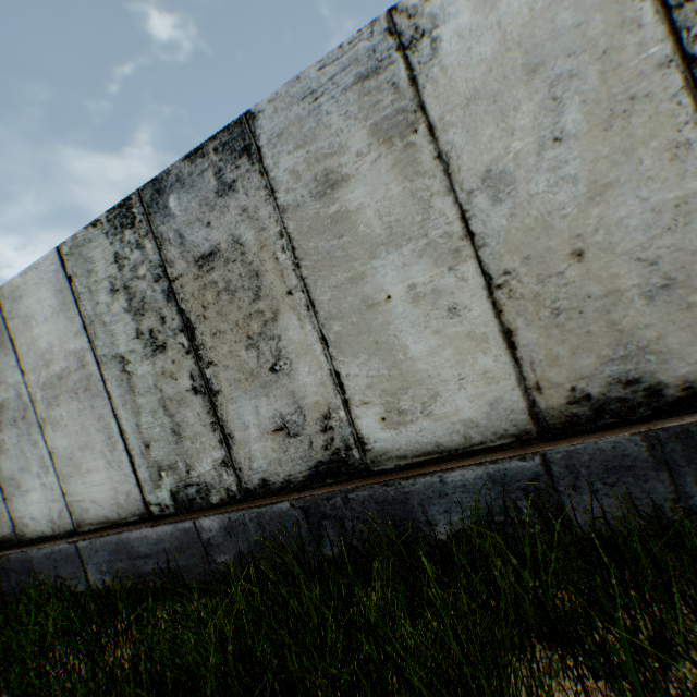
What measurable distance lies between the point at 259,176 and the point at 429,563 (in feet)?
9.58

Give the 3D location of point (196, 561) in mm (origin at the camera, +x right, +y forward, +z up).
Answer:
(-1451, 3328, -2033)

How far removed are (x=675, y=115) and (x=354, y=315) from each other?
6.83 feet

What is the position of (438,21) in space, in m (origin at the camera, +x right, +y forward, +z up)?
(0.56, 2.17, 2.04)

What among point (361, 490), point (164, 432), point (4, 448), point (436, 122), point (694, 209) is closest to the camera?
point (694, 209)

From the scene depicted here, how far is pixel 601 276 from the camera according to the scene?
2.03 meters

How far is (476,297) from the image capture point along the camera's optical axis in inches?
89.3

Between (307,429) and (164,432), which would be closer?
(307,429)

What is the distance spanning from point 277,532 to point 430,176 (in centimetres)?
284

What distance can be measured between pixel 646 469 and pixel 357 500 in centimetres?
184

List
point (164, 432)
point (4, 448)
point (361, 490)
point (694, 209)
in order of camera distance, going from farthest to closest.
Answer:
point (4, 448), point (164, 432), point (361, 490), point (694, 209)

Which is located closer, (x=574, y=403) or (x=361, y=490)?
(x=574, y=403)

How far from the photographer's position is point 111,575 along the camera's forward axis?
12.4 feet

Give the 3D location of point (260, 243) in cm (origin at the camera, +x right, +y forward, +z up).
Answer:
(-70, 277, 83)

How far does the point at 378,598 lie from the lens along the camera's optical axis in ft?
7.30

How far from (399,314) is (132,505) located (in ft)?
11.2

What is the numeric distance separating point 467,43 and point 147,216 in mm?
2806

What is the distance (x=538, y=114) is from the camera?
2.05 metres

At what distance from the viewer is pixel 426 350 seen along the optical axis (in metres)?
2.41

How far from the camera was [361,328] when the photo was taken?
101 inches

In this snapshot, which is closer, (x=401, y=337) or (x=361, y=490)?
(x=401, y=337)

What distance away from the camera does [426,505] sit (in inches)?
98.2

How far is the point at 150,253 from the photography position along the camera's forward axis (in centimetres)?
316
